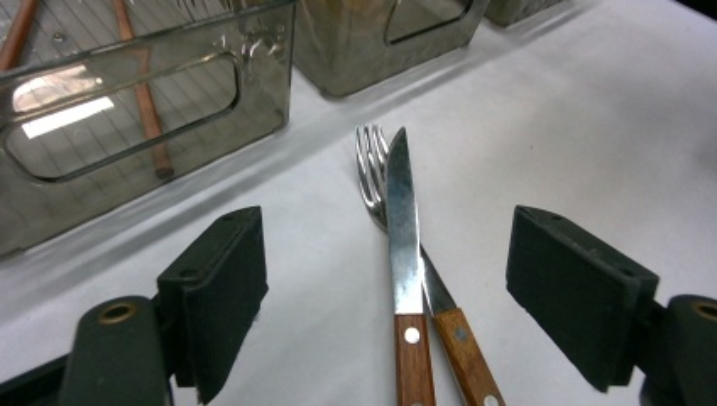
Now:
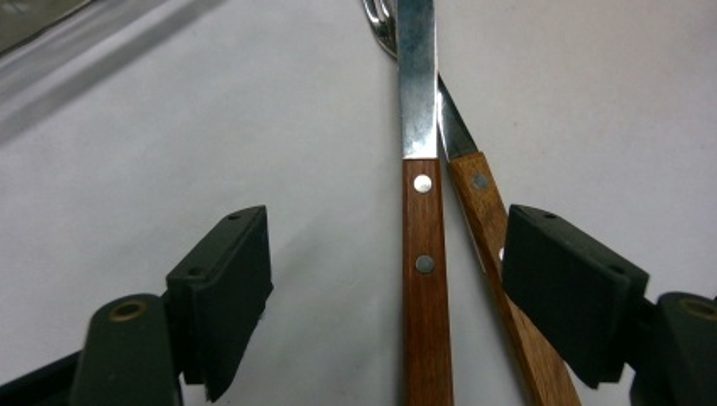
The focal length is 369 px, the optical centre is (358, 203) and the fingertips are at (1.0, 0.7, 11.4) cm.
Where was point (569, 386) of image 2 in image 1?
out of view
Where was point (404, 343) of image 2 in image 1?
out of view
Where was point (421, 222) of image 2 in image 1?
[413, 371]
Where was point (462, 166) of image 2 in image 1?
[444, 320]
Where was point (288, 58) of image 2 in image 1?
[301, 229]
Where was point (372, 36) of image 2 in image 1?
[368, 215]
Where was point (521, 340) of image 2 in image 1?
out of view
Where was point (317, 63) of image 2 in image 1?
[323, 234]
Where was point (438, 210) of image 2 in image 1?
[427, 360]
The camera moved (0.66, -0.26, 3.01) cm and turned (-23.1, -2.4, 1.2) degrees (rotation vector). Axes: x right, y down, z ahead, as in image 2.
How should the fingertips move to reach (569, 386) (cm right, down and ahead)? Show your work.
Same point in image 1: out of view, so can't triangulate
Estimated depth ~ 12.4 cm
Right of the camera = (x - centre x) * depth / focal length = (569 - 358) * 12.4 / 369 = 7.1 cm
Down from the camera = (y - centre y) * depth / focal length = (386 - 203) * 12.4 / 369 = 6.1 cm
From the fingertips = (right, down, depth) - fingertips = (7.1, 6.1, 12.4) - (1.0, 0.7, 11.4) = (6.1, 5.4, 1.0) cm
Is that point where the fingertips would close? no
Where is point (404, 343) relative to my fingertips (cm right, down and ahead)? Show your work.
Same point in image 1: out of view, so can't triangulate
Estimated depth ~ 12.1 cm
Right of the camera = (x - centre x) * depth / focal length = (404 - 358) * 12.1 / 369 = 1.5 cm
Down from the camera = (y - centre y) * depth / focal length = (343 - 203) * 12.1 / 369 = 4.6 cm
From the fingertips = (right, down, depth) - fingertips = (1.5, 4.6, 12.1) - (1.0, 0.7, 11.4) = (0.5, 3.9, 0.7) cm
Is that point where the fingertips would close? no
